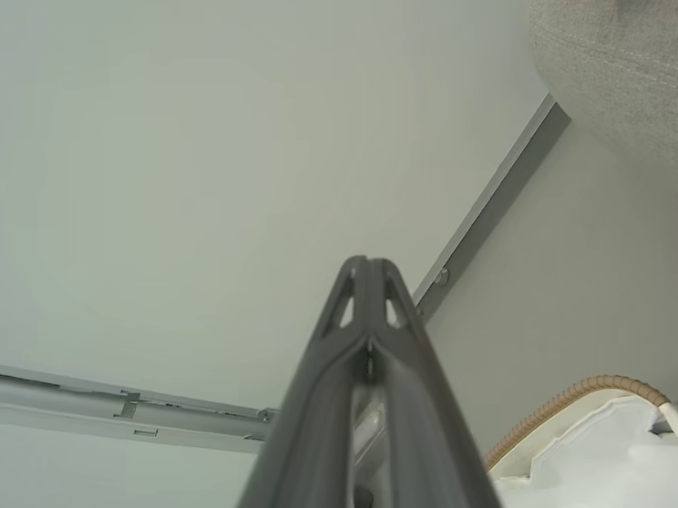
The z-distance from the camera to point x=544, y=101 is 25.6 inches.
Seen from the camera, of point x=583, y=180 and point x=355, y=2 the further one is point x=583, y=180.
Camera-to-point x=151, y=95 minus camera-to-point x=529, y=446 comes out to 5.1 inches.
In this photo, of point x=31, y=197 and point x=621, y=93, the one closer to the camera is point x=621, y=93.
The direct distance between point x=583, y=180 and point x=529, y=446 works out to 15.5 inches.
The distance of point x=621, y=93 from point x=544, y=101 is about 18.1 inches.
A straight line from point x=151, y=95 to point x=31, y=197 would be 9.0 inches long.
